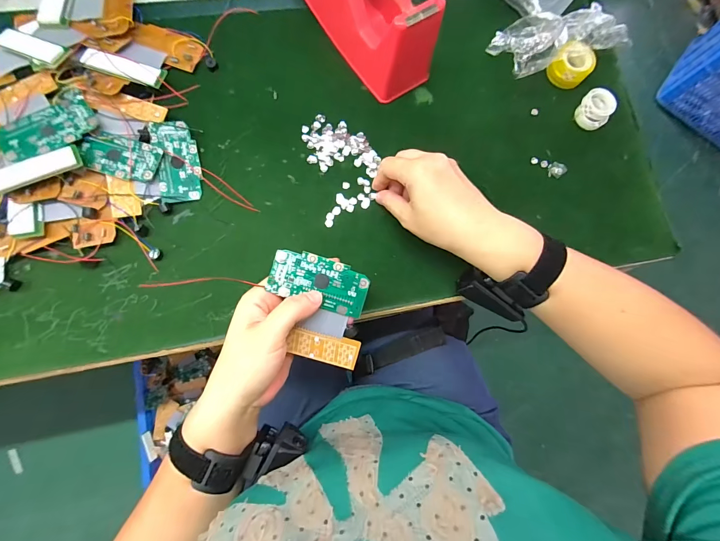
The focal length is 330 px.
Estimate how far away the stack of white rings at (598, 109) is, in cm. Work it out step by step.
Edges: (609, 90), (581, 128)
Real span ≈ 5.7 cm
Span in pixels = √((609 − 581)² + (128 − 90)²) = 47 px
Distance from the camera = focal length × real span ÷ span in pixels = 330 × 5.7 ÷ 47 = 40.0 cm
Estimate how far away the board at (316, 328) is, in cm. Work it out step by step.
Edges: (264, 285), (361, 312)
Real span ≈ 8.9 cm
Span in pixels = √((361 − 264)² + (312 − 285)²) = 101 px
Distance from the camera = focal length × real span ÷ span in pixels = 330 × 8.9 ÷ 101 = 29.1 cm
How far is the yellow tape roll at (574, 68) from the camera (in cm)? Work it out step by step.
Edges: (587, 45), (556, 87)
Real span ≈ 6.3 cm
Span in pixels = √((587 − 556)² + (87 − 45)²) = 52 px
Distance from the camera = focal length × real span ÷ span in pixels = 330 × 6.3 ÷ 52 = 40.0 cm
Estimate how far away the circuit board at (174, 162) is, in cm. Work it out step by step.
Edges: (169, 121), (183, 202)
Real span ≈ 8.7 cm
Span in pixels = √((183 − 169)² + (202 − 121)²) = 82 px
Distance from the camera = focal length × real span ÷ span in pixels = 330 × 8.7 ÷ 82 = 35.0 cm
